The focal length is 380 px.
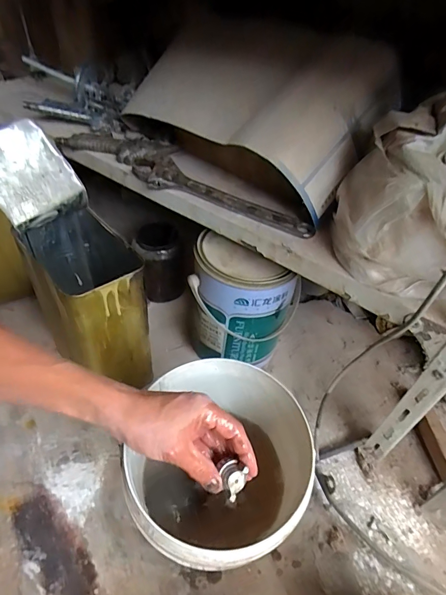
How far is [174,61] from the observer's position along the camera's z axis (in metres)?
0.642

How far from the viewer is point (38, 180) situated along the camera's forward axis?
1.483 feet

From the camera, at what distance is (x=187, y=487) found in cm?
47.1

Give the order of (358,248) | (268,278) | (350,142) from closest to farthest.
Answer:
(358,248) < (350,142) < (268,278)

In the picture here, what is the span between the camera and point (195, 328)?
71.6 centimetres

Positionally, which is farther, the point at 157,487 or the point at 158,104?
the point at 158,104

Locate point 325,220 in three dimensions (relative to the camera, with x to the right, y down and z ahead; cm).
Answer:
(13.4, -10.0, 49.6)

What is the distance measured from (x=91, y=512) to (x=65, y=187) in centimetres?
42.5

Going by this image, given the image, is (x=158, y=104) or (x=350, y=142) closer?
(x=350, y=142)

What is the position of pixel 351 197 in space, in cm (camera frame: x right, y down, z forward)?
(15.2, -11.8, 44.7)

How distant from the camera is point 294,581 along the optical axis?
474 mm

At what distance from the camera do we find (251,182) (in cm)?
56.6

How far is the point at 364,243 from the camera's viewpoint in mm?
423

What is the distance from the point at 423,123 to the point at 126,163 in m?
0.414

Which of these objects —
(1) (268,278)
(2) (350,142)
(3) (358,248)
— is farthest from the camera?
(1) (268,278)

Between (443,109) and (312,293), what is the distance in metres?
0.458

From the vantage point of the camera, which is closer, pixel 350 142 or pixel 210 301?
pixel 350 142

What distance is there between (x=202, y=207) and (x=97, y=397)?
1.009ft

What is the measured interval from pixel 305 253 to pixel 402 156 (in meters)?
0.149

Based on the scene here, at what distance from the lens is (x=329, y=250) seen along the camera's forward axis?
0.485 metres

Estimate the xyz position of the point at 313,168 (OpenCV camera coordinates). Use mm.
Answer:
(112, -158, 464)

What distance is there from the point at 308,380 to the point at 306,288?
22.0cm

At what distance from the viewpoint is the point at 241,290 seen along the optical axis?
0.527m
